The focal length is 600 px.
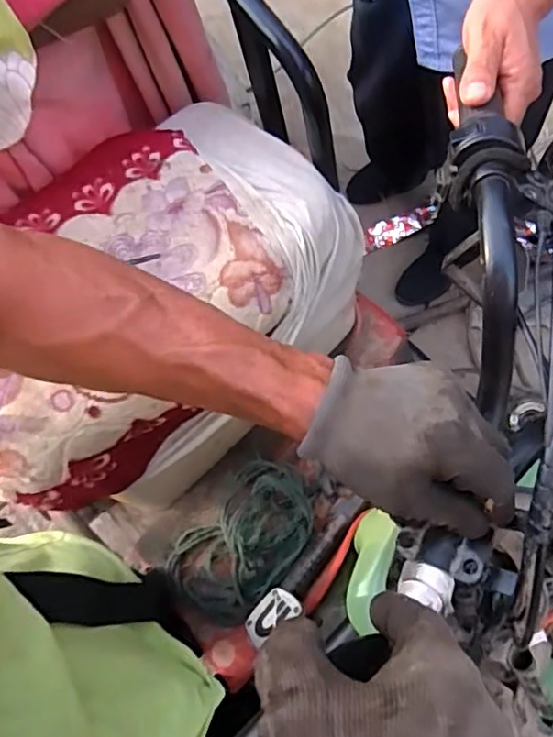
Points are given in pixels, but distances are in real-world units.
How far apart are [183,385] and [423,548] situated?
183 millimetres

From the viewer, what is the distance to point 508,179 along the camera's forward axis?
371 millimetres

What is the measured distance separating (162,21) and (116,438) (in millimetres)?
550

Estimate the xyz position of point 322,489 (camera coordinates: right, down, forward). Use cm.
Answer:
(8.7, 19.4, 102.1)

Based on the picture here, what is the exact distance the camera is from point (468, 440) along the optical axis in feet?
1.069

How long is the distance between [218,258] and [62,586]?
432 millimetres

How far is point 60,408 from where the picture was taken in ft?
2.402

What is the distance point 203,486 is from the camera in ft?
3.530

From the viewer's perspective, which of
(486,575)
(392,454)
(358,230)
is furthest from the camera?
(358,230)

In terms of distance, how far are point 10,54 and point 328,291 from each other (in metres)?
0.456

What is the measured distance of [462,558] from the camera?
380 millimetres

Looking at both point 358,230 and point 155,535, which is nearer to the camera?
point 358,230

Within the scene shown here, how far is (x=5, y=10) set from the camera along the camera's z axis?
25.11 inches

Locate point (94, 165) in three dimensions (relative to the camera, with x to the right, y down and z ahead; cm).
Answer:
(-23.3, -27.6, 83.8)

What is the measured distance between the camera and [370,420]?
0.341 m

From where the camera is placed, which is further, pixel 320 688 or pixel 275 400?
pixel 275 400

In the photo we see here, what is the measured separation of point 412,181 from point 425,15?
2.942ft

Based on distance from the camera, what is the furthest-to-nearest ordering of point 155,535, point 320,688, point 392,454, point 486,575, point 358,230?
point 155,535 → point 358,230 → point 486,575 → point 392,454 → point 320,688

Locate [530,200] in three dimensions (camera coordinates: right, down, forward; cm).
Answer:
(17.1, -11.3, 37.1)

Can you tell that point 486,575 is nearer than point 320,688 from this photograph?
No

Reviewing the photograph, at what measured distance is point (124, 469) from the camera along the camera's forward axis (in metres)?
0.808

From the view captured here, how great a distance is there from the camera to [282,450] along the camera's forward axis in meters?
1.053

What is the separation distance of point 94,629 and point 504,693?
1.127 ft
